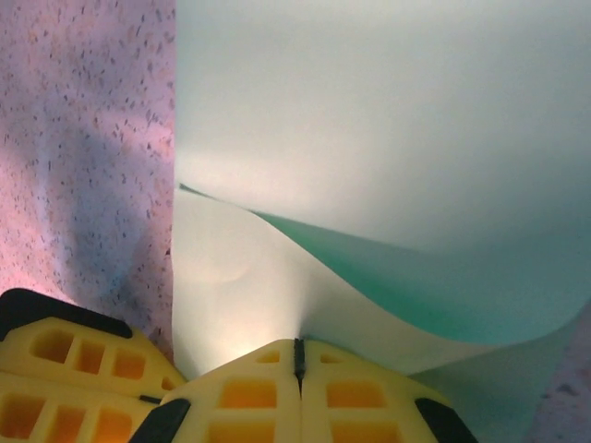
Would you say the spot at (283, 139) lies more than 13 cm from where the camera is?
no
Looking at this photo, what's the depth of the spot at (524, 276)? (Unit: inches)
The depth is 2.5 in.
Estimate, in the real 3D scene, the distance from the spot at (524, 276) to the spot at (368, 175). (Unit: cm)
Just about 3.4 cm.
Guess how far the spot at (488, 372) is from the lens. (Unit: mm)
Estimated at 69 mm.
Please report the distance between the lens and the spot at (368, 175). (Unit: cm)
That's 7.6 cm.
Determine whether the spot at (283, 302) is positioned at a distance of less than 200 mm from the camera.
yes
